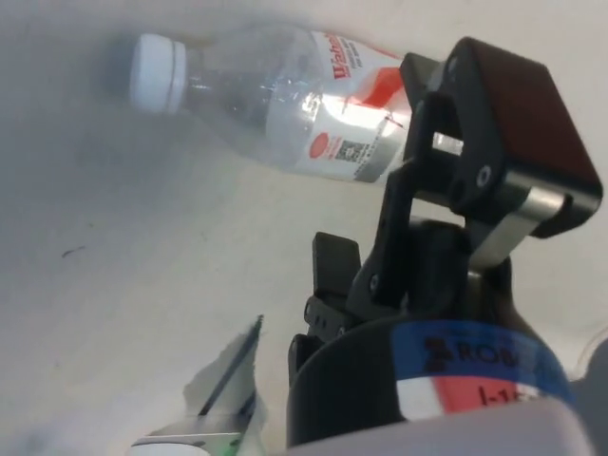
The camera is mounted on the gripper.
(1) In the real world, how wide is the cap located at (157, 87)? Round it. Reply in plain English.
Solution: It measures about 1 inch.
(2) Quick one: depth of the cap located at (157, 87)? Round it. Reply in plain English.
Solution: Estimated at 9 inches.
